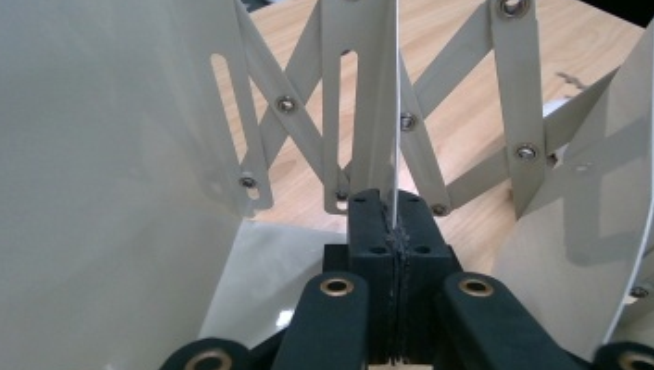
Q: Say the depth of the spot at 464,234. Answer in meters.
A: 0.241
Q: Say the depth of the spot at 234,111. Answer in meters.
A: 0.311
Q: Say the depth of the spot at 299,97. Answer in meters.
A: 0.164
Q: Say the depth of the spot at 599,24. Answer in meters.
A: 0.386
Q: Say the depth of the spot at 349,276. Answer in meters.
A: 0.076
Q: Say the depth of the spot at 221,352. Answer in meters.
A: 0.060
